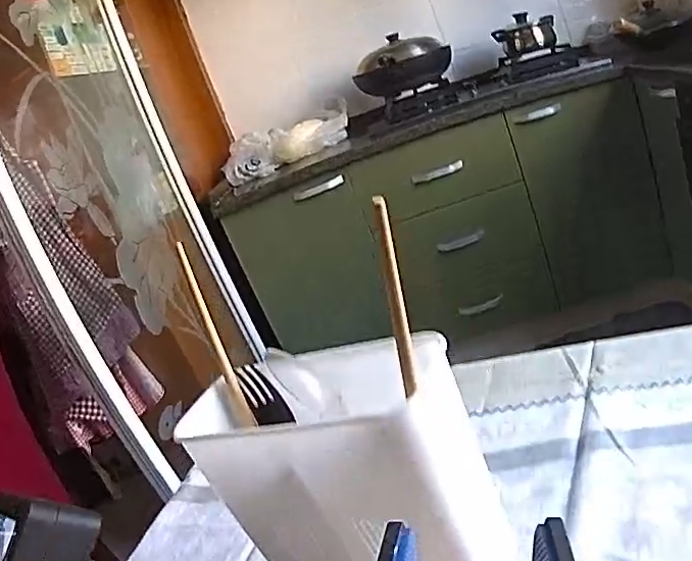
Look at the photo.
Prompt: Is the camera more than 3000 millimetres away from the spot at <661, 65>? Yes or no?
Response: No.

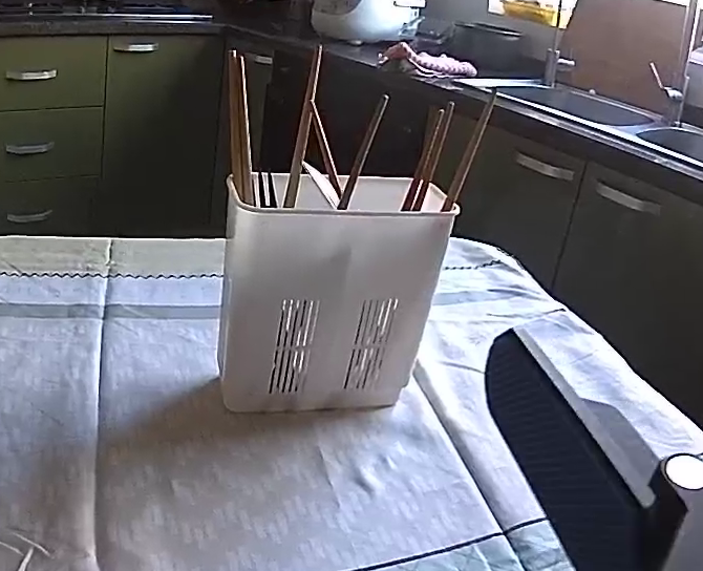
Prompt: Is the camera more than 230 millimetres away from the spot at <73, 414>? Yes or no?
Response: Yes.

